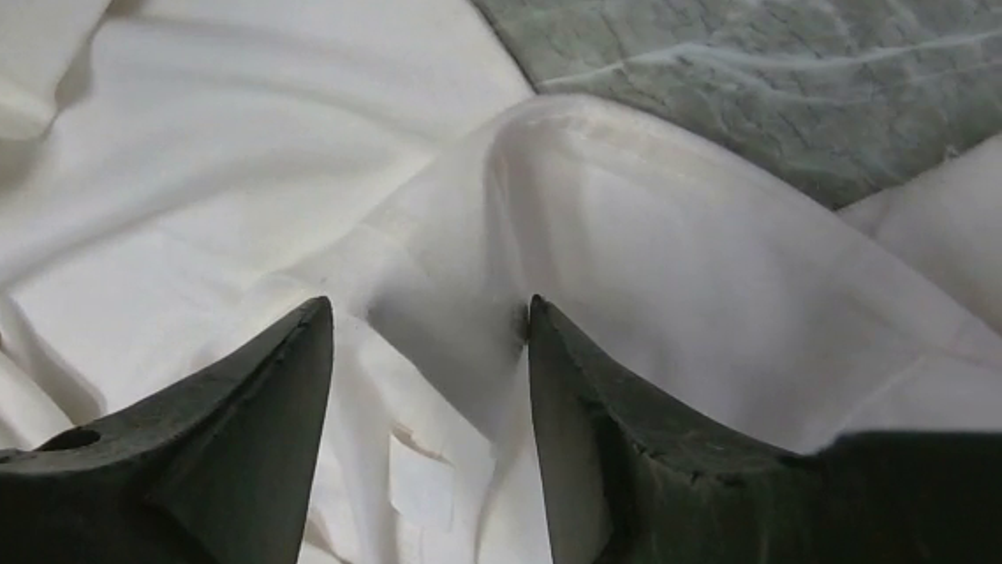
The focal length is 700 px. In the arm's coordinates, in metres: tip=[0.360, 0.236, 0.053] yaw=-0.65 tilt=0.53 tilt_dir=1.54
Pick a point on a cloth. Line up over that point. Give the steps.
Cloth: at (294, 118)
Where the gripper would land: (441, 295)
Gap right in the image ≈ -0.050 m
Gap up in the image ≈ 0.029 m
Image right, in the arm's axes = (cos(yaw), sin(yaw)) = (cos(-0.65), sin(-0.65)) = (0.796, -0.605)
Image up, in the arm's axes = (-sin(yaw), cos(yaw)) = (0.605, 0.796)
Move = gap right · image right + gap up · image up = -0.050 · (0.796, -0.605) + 0.029 · (0.605, 0.796) = (-0.022, 0.053) m
Goal = tip + move = (0.360, 0.236) + (-0.022, 0.053) = (0.338, 0.289) m
Distance to move = √((-0.022)² + 0.053²) = 0.057 m
Lined up before the move (within 0.02 m)? 0.057 ≥ 0.02, so no
